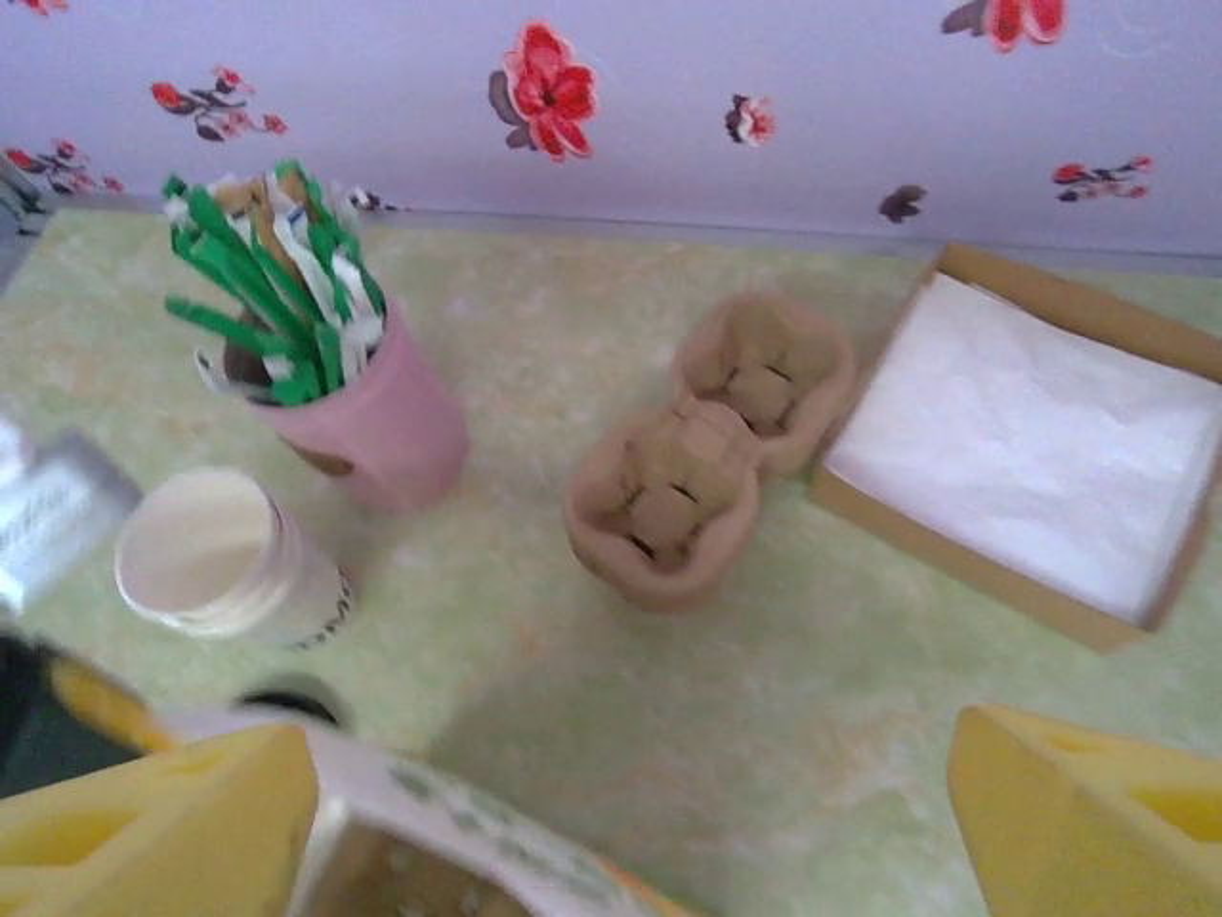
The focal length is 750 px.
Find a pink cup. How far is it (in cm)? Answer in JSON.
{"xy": [388, 434], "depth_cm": 47.0}
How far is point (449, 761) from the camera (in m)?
0.474
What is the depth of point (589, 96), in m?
0.566
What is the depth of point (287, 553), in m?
0.418
